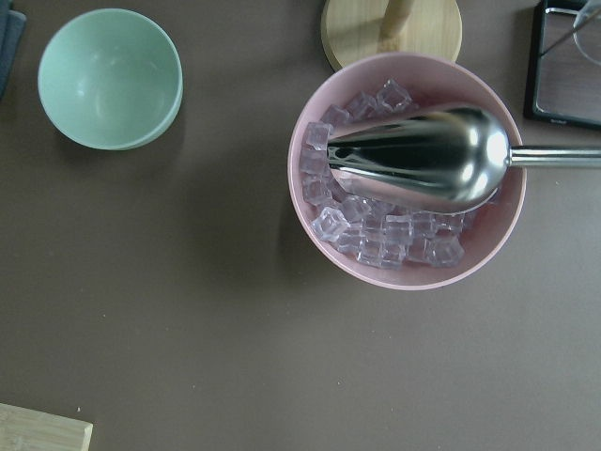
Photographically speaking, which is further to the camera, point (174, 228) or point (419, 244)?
point (174, 228)

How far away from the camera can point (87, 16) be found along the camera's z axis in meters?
0.42

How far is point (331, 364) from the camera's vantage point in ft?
1.46

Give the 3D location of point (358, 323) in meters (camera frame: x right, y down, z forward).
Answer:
(0.058, 0.103, 0.447)

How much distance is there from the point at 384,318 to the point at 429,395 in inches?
3.50

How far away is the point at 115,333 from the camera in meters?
0.44

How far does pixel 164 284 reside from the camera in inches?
17.59

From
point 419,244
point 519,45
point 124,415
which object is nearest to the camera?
point 419,244

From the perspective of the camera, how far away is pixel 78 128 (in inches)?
16.85

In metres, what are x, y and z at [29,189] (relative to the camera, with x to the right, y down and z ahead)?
(-0.284, -0.036, 0.452)

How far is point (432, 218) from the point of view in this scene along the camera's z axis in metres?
0.39

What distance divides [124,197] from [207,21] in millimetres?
209

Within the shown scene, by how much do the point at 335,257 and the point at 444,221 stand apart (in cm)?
11.1

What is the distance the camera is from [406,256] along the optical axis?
0.40 meters

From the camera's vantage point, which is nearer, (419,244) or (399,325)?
(419,244)

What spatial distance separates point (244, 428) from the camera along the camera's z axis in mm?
437

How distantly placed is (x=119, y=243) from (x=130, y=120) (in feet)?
0.42

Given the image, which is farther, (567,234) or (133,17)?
(567,234)

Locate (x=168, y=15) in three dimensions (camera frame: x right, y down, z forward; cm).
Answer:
(-14.4, -22.5, 46.8)

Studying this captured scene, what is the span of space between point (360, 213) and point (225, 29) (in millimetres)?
252

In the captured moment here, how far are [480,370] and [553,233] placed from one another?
0.535 feet

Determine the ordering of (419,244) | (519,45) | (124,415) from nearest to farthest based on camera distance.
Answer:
(419,244), (124,415), (519,45)

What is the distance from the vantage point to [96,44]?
0.44 metres
